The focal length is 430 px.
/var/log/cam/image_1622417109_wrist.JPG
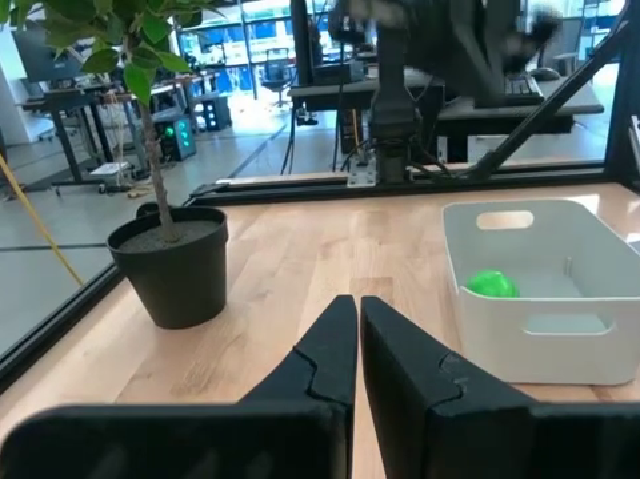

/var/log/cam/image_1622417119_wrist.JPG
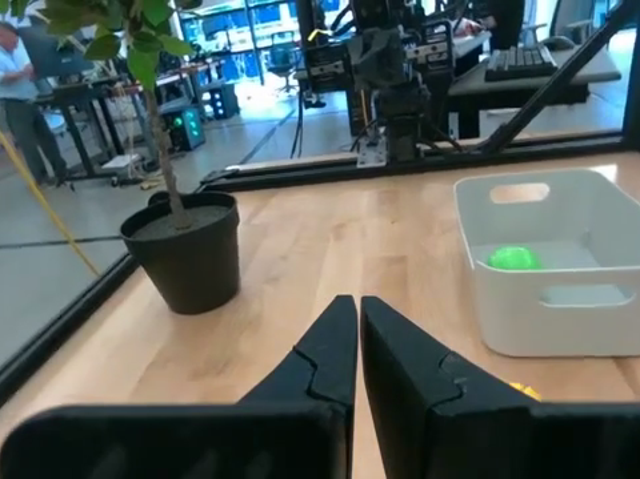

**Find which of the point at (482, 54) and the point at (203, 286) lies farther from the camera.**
the point at (482, 54)

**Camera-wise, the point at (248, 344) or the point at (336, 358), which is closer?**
the point at (336, 358)

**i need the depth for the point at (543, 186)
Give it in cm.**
approximately 48.7 cm

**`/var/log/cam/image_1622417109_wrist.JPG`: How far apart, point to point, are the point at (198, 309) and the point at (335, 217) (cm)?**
approximately 30.1 cm

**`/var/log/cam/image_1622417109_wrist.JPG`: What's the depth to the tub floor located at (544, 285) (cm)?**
approximately 43.9 cm

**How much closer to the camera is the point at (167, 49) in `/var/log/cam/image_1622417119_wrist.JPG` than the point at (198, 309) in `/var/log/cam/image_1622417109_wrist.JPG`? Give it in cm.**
7.5 cm

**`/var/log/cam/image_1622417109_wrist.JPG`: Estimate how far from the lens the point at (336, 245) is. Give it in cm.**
approximately 58.7 cm

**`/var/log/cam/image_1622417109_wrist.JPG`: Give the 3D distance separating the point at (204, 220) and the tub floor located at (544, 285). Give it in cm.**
approximately 36.8 cm

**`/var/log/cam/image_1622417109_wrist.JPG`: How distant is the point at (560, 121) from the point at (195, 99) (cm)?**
approximately 440.7 cm

